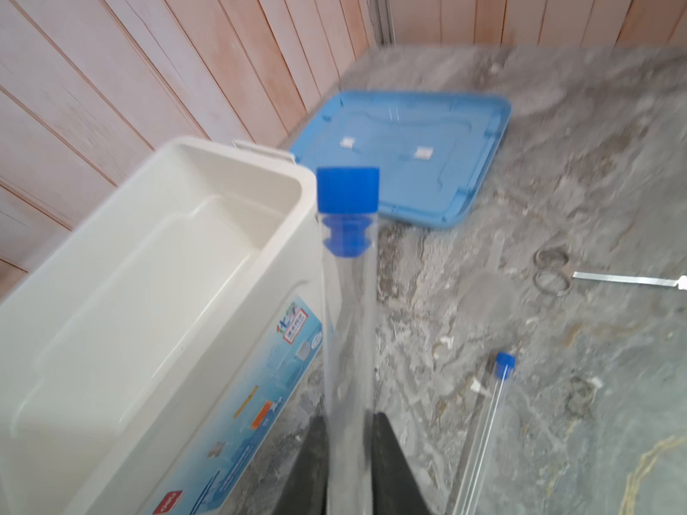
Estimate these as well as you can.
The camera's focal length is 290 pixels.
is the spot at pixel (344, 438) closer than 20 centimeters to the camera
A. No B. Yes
B
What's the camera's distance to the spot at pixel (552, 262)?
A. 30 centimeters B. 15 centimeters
A
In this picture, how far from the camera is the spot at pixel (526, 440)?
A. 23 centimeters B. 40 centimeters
A
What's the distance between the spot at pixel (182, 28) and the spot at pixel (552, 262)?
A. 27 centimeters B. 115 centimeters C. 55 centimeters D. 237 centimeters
C
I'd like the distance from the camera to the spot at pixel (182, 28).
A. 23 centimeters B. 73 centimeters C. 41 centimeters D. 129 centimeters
C
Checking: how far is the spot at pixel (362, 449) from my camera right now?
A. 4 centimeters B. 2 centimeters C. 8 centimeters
C
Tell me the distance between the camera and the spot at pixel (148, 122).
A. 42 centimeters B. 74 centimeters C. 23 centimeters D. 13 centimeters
A
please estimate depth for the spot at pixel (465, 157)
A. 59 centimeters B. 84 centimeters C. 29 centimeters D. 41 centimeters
D
